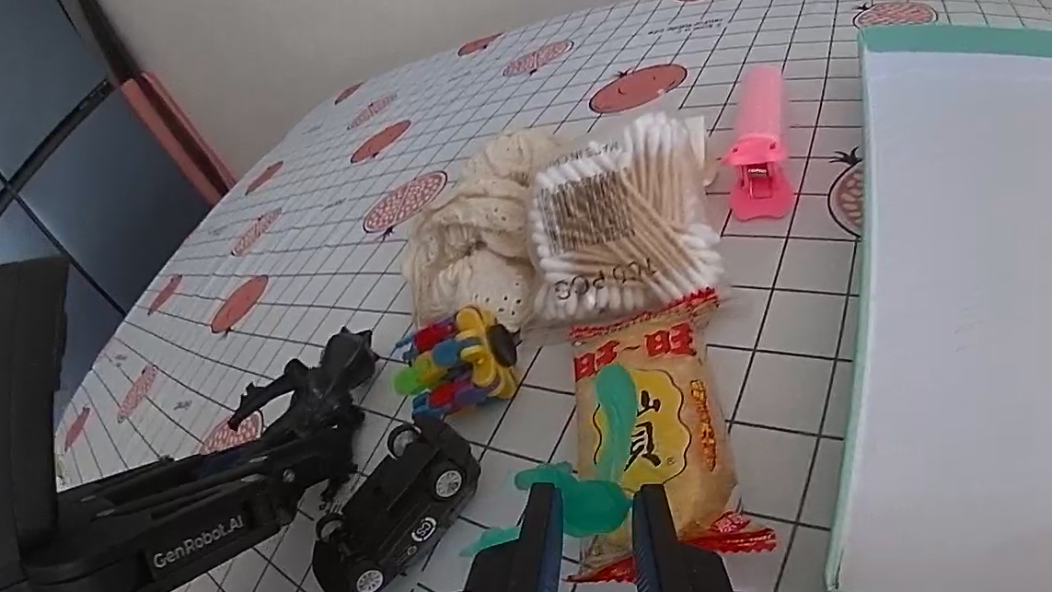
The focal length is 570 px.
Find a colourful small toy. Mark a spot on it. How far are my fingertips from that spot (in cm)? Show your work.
Where the fingertips would meet: at (594, 507), depth ≈ 12.9 cm
Colourful small toy: at (459, 364), depth ≈ 19.8 cm
Forward = object depth - fingertip depth = 19.8 - 12.9 = 6.9 cm
Right of the fingertips ≈ -4.7 cm
Down from the fingertips ≈ -3.2 cm
Total distance = sqrt(forward^2 + right^2 + down^2) = sqrt(6.9^2 + (-4.7)^2 + (-3.2)^2) = 8.9 cm
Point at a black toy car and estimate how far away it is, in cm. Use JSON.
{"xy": [419, 489], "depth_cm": 18.2}
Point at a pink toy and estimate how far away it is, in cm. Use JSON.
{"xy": [761, 190], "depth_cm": 22.5}
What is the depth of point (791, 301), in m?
0.193
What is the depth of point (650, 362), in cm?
17.3
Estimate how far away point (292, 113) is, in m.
0.958
